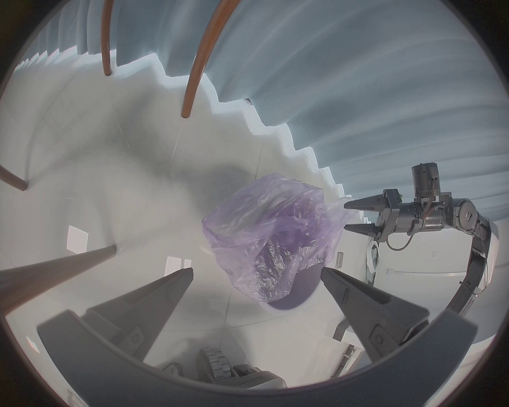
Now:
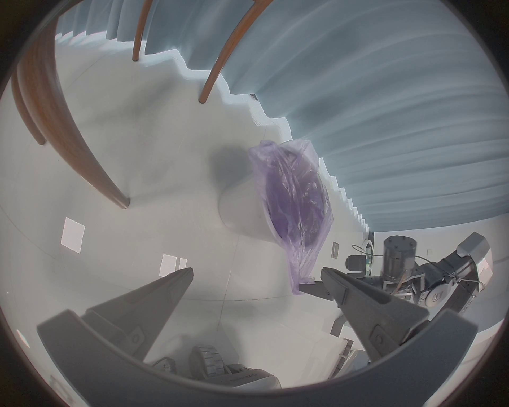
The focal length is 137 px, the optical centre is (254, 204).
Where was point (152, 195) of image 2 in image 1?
[138, 240]
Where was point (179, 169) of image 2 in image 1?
[163, 206]
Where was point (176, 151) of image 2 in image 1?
[158, 185]
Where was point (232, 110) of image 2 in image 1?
[223, 121]
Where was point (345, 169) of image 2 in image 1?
[352, 178]
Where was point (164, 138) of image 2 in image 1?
[143, 170]
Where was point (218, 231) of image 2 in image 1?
[212, 268]
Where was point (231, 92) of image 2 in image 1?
[220, 100]
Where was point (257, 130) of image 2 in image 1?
[254, 142]
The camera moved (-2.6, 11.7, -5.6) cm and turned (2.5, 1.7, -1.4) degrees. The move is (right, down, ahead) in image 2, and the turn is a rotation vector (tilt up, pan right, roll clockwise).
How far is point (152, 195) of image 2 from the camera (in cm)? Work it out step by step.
Match in image 1: (138, 240)
Lens distortion: too large to triangulate
Depth by eye ≈ 31.6 cm
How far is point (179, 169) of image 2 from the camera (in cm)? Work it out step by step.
Match in image 1: (163, 206)
Lens distortion: too large to triangulate
Depth by eye ≈ 36.7 cm
